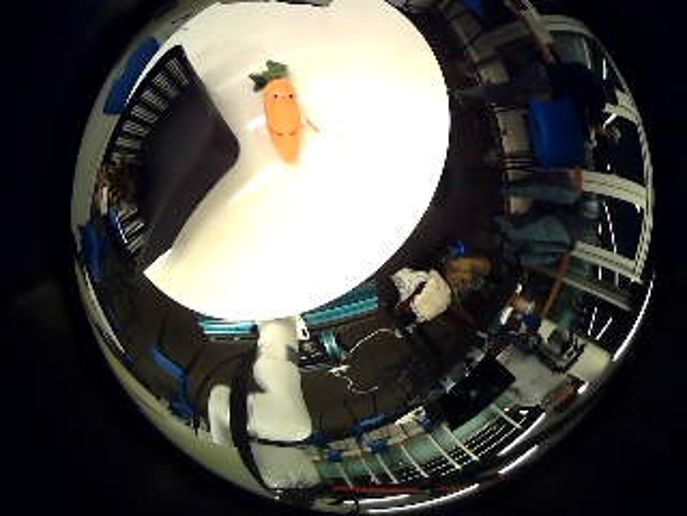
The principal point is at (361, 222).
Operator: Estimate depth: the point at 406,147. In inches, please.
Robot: It's 13.5 in away.
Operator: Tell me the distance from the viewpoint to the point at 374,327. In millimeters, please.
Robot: Looks like 1324 mm.
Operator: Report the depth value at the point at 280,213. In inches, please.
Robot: Looks like 11.2 in.
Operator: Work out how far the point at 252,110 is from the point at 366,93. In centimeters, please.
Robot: 23.5 cm or so.
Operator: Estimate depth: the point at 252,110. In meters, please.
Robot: Somewhere near 0.229 m.
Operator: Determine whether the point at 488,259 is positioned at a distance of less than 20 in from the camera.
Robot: No.
